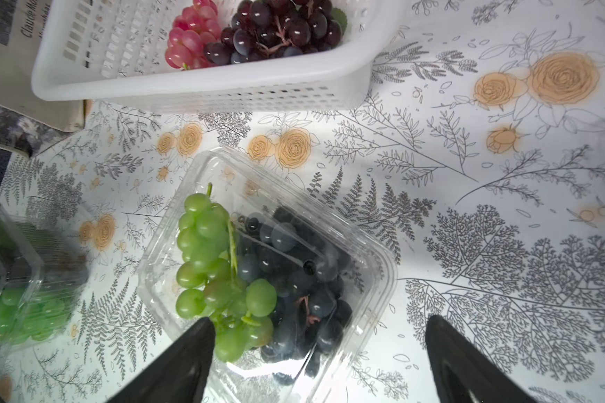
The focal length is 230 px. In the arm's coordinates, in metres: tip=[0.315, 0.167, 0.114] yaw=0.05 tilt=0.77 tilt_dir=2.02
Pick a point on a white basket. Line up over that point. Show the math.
White basket: pixel (102, 51)
Spot straight below the gripper: (362, 292)
Offset right in the picture ≈ -0.269 m
Offset up in the picture ≈ 0.233 m
Picture right, in the arm's axes = (cos(yaw), sin(yaw)) = (cos(0.05), sin(0.05)) = (0.999, 0.050)
Picture up, in the arm's axes = (-sin(yaw), cos(yaw)) = (-0.050, 0.999)
Move = offset right × picture right + offset up × picture up = -0.269 × (0.999, 0.050) + 0.233 × (-0.050, 0.999) = (-0.280, 0.219) m
Target = tip + move = (0.315, 0.167) + (-0.280, 0.219) = (0.035, 0.386) m
Length of the move = √((-0.280)² + 0.219²) = 0.355 m
Lined up to begin with (within 0.02 m)? 0.355 ≥ 0.02, so no
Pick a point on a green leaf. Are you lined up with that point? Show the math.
Green leaf: pixel (338, 15)
Spot straight below the gripper: (362, 292)
Offset right in the picture ≈ -0.008 m
Offset up in the picture ≈ 0.232 m
Picture right, in the arm's axes = (cos(yaw), sin(yaw)) = (cos(0.05), sin(0.05)) = (0.999, 0.050)
Picture up, in the arm's axes = (-sin(yaw), cos(yaw)) = (-0.050, 0.999)
Move = offset right × picture right + offset up × picture up = -0.008 × (0.999, 0.050) + 0.232 × (-0.050, 0.999) = (-0.020, 0.231) m
Target = tip + move = (0.315, 0.167) + (-0.020, 0.231) = (0.295, 0.398) m
Length of the move = √((-0.020)² + 0.231²) = 0.232 m
Lined up (within 0.02 m)? 0.232 ≥ 0.02, so no
